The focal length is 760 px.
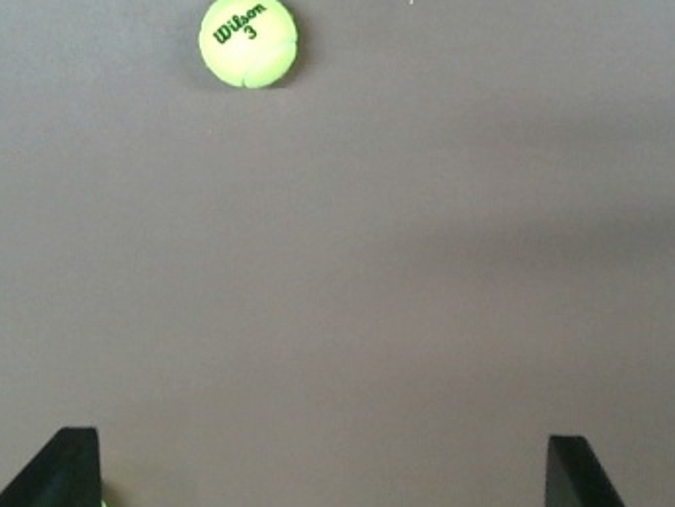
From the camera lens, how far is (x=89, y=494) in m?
0.154

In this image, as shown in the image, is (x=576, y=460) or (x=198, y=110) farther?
(x=198, y=110)

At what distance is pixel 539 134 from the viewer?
58.1cm

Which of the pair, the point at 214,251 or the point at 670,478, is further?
the point at 670,478

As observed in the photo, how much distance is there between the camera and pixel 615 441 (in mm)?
646

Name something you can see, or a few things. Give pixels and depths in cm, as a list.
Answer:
- ball (251, 38): 50.7 cm

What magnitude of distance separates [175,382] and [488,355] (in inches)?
10.20

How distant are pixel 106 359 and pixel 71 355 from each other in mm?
29

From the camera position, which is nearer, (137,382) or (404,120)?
(404,120)

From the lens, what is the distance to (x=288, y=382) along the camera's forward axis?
64.0 centimetres

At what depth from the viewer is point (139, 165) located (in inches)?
23.45

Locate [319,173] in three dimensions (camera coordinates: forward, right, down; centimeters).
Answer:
(59.3, -1.3, -6.4)

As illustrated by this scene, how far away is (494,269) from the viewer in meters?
0.610

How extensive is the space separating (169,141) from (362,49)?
16.6 cm

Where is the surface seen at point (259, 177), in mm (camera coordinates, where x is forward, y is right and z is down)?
(596, -61, -61)

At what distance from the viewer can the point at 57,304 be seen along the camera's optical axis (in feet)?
2.059

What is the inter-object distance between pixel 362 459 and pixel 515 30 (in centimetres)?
37.3

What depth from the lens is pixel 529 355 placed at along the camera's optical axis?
2.061 feet
